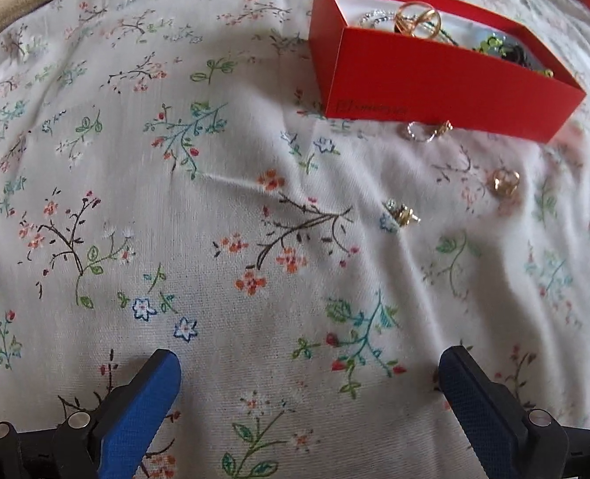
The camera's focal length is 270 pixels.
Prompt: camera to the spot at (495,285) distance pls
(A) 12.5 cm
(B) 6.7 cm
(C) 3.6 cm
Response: A

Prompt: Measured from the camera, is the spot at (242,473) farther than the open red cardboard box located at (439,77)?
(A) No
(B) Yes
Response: A

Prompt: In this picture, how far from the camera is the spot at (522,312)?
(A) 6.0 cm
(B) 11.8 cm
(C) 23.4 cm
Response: B

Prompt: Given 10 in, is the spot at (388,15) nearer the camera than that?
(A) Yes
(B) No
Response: A

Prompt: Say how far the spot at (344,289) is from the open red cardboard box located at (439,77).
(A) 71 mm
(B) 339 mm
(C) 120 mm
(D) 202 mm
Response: C

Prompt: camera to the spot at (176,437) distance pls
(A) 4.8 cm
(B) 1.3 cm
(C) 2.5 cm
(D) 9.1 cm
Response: D

